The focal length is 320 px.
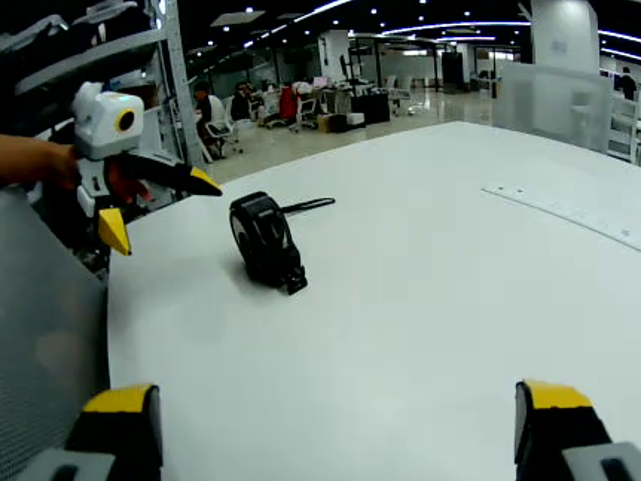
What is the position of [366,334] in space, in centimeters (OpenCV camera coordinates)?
(3.8, 7.7, 24.9)

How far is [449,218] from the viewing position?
0.403 meters

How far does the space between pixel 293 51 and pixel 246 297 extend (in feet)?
21.117

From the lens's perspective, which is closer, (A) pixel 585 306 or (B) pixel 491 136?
(A) pixel 585 306

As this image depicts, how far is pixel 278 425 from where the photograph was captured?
0.185 m

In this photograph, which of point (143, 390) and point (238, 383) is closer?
point (143, 390)

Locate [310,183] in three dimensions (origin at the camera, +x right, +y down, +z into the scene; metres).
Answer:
(-0.020, -0.108, 0.596)

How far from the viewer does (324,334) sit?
0.256m

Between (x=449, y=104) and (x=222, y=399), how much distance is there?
563.2cm

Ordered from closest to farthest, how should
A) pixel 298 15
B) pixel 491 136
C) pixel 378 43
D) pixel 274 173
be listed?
pixel 274 173 < pixel 491 136 < pixel 298 15 < pixel 378 43

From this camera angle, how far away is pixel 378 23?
5247 mm

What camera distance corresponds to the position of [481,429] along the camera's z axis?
0.508ft

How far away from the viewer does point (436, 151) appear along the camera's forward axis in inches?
28.14

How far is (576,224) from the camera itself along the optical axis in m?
0.347

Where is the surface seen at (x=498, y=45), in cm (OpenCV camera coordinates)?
(343.0, -394.8, 460.6)

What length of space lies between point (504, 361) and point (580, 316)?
0.341 feet

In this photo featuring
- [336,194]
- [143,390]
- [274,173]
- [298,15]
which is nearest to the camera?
[143,390]

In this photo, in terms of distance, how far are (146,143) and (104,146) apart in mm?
1037

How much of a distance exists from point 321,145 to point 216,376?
386.7 centimetres

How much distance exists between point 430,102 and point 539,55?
7.259ft

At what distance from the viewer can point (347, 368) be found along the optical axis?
0.221m

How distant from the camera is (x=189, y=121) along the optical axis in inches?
38.77
